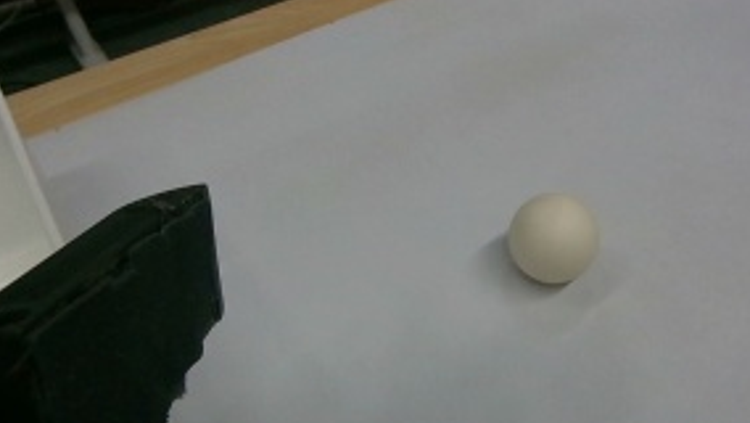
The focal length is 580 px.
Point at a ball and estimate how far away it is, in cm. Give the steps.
Pixel: (553, 228)
Edges: (521, 207), (585, 271)
Span in the image = sqrt((585 - 521)^2 + (271 - 207)^2) = 91 px
Physical span: about 3.8 cm
Depth = focal length * physical span / span in the image = 580 * 3.8 / 91 = 24.2 cm
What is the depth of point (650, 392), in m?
0.226
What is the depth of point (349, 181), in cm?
31.5
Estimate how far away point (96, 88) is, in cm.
41.8
